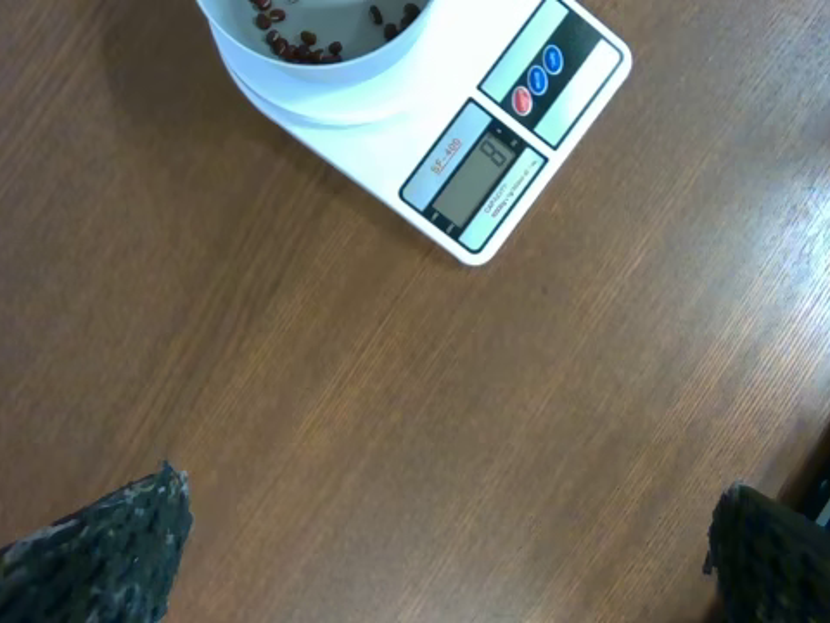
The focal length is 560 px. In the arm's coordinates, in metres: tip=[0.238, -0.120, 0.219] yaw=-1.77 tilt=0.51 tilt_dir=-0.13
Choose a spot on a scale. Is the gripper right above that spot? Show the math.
Scale: at (483, 156)
Going straight down, the gripper lands at: (470, 390)
Error right in the picture ~ 0.005 m
Error up in the picture ~ 0.130 m
Picture right, in the arm's axes = (cos(yaw), sin(yaw)) = (cos(-1.77), sin(-1.77)) = (-0.198, -0.980)
Picture up, in the arm's axes = (-sin(yaw), cos(yaw)) = (0.980, -0.198)
Move = error right * picture right + error up * picture up = 0.005 * (-0.198, -0.980) + 0.130 * (0.980, -0.198) = (0.126, -0.031) m
Goal = tip + move = (0.238, -0.120) + (0.126, -0.031) = (0.364, -0.151) m
Distance to move = sqrt(0.126**2 + (-0.031)**2) = 0.130 m
Lined up (within 0.02 m)? 0.130 >= 0.02, so no
